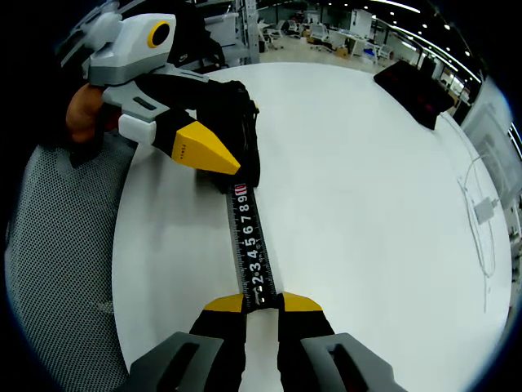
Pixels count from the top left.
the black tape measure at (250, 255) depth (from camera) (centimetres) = 11.5
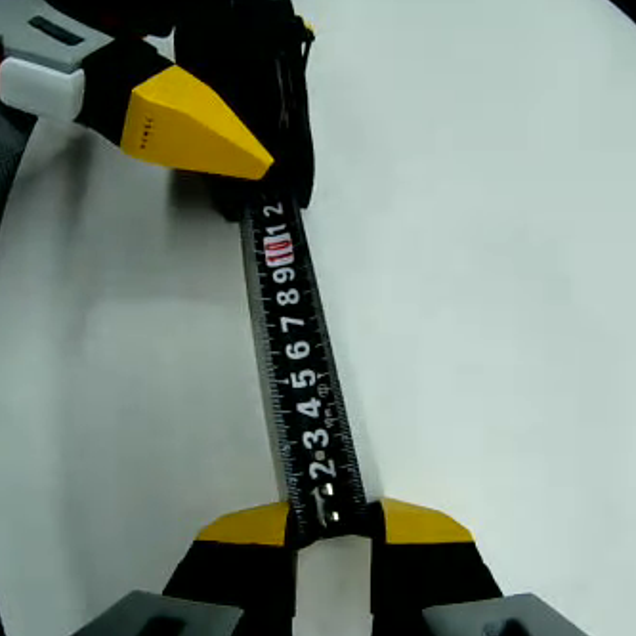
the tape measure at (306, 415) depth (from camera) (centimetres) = 11.5
